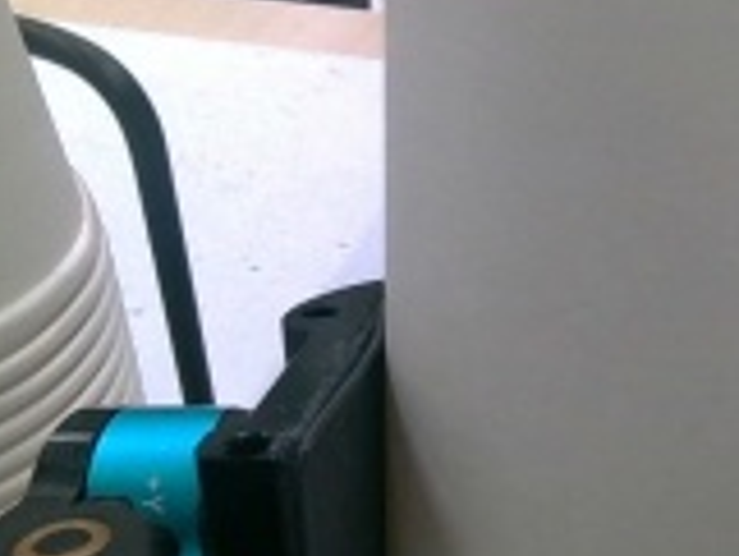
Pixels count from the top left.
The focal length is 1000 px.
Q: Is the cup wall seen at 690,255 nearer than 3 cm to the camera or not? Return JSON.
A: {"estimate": false}
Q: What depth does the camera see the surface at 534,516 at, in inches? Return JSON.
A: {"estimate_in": 3.1}
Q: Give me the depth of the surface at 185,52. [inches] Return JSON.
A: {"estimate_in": 21.1}
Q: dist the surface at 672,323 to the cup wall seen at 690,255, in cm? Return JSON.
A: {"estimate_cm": 0.5}
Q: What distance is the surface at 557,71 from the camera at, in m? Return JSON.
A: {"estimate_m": 0.073}
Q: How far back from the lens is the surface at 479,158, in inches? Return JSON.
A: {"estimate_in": 3.1}
